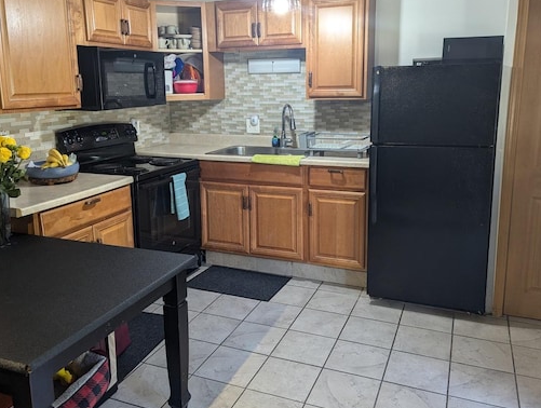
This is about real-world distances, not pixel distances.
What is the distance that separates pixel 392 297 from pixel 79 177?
2074 millimetres

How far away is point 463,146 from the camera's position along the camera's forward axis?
9.14 feet

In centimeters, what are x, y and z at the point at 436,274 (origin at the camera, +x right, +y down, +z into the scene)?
(101, 43, 300)

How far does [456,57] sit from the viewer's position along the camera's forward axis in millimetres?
2935

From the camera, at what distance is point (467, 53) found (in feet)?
9.55

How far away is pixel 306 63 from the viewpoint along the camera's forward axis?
3.57 m

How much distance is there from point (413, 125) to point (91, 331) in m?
2.13

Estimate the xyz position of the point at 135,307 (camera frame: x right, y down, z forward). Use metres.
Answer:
(-0.45, 0.34, 1.66)

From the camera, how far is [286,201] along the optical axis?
351 cm

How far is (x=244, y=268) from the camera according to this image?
12.6ft

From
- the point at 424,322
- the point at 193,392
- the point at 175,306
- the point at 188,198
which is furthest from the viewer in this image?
the point at 188,198

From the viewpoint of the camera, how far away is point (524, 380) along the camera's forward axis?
2396 mm

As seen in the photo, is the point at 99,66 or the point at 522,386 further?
the point at 99,66

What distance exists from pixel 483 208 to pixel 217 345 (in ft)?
5.54

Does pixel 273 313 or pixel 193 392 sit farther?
pixel 273 313

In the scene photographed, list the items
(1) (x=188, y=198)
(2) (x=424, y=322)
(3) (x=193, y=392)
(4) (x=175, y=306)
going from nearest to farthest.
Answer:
(4) (x=175, y=306) → (3) (x=193, y=392) → (2) (x=424, y=322) → (1) (x=188, y=198)

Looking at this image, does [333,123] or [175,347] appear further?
[333,123]

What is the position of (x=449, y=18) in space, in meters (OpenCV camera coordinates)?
(1.24, -1.29, 3.36)

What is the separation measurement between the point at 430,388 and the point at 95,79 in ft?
8.34

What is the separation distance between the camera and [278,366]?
8.31ft

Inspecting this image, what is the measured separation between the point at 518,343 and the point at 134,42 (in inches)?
121

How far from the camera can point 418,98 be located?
2810mm

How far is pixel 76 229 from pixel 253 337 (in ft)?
3.73
